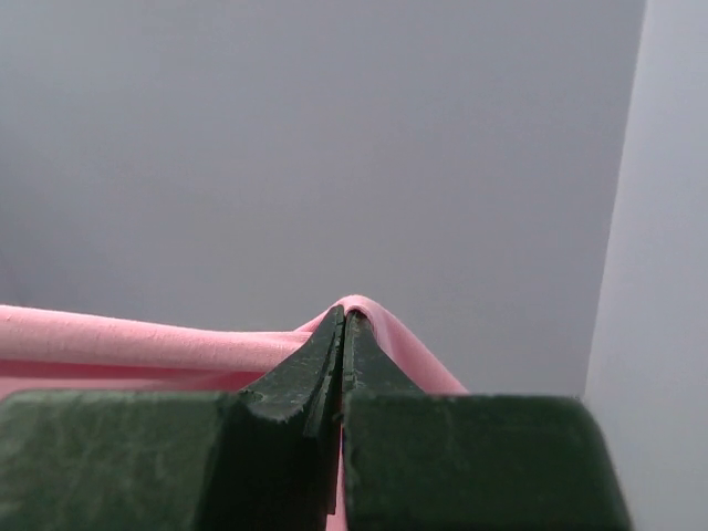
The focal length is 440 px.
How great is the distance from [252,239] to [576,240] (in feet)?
1.85

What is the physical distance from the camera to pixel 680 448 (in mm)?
504

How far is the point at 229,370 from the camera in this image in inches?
6.29

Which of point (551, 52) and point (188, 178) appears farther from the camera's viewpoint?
point (188, 178)

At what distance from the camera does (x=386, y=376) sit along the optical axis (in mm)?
87

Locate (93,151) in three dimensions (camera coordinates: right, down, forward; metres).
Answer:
(-0.485, -0.202, 0.774)

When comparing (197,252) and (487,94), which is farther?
(197,252)

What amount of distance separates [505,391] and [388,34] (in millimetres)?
681

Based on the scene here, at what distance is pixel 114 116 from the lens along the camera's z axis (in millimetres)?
740

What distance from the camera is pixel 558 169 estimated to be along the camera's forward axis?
2.206ft

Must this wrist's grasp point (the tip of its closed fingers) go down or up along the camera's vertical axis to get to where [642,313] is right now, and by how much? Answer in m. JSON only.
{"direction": "down", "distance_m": 0.051}

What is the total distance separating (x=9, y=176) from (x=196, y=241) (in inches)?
15.05

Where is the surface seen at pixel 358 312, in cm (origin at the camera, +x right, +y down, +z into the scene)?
(-0.1, 1.6, 13.8)

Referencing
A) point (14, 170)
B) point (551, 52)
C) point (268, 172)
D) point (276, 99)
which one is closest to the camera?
point (551, 52)

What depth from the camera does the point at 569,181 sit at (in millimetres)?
677

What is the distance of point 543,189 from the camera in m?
0.69

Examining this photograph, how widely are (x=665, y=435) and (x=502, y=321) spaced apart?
311mm

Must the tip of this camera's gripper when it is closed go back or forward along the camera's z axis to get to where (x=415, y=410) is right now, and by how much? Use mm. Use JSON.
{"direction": "back", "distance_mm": 116}

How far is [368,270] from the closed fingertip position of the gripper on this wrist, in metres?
0.65

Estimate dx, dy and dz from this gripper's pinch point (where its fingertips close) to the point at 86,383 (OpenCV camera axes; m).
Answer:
(-0.093, 0.024, 0.004)

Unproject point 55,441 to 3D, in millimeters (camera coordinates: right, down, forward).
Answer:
(-23, 13, 32)

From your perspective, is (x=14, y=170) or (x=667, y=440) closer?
(x=667, y=440)

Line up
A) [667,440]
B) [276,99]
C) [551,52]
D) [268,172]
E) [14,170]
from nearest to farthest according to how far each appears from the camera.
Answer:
[667,440] → [551,52] → [276,99] → [268,172] → [14,170]

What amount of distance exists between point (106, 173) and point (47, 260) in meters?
0.27

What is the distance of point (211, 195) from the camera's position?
0.78 metres

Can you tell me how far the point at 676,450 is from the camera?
20.15 inches

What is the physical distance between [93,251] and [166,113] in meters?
0.34
